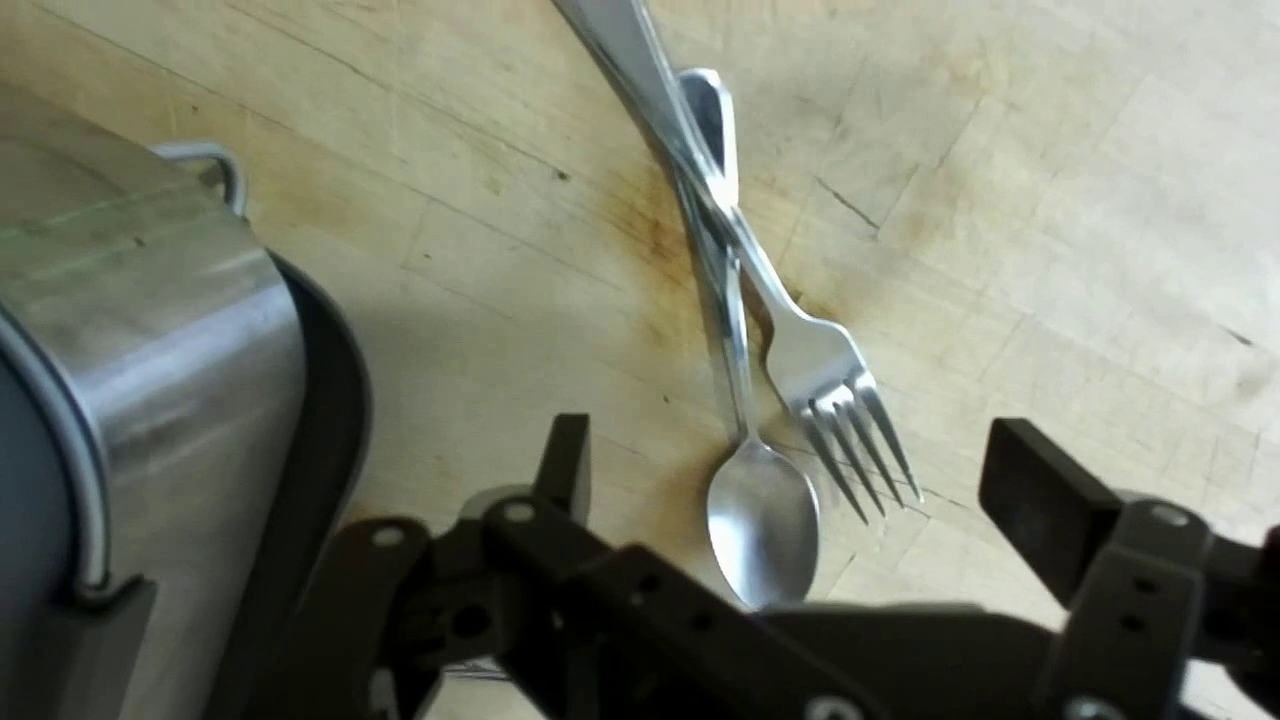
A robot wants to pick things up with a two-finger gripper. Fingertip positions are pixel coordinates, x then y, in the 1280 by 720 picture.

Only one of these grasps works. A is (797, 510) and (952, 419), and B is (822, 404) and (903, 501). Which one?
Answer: A

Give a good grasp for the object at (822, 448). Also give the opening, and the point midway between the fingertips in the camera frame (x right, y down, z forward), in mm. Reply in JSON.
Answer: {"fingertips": [[799, 488], [933, 423]], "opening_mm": 46, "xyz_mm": [69, 29, 229]}

